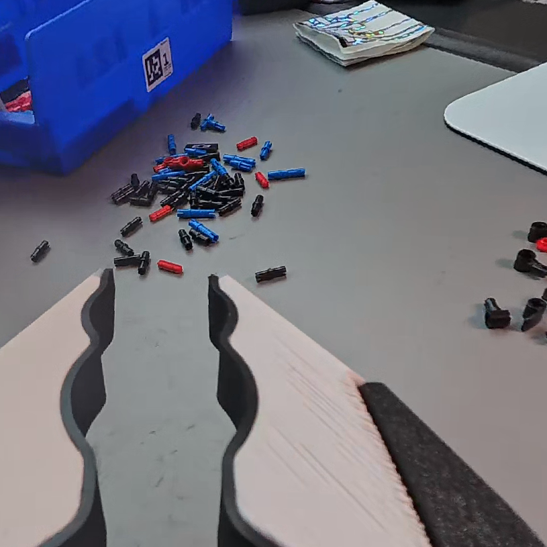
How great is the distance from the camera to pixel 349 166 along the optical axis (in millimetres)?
376

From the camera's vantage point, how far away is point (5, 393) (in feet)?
0.272

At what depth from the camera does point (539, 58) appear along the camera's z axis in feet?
1.541

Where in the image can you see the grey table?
(393, 383)

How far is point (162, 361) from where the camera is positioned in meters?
0.254

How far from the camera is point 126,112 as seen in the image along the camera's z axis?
441 mm

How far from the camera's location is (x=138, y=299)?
0.946 feet

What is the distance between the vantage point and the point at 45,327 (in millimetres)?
102
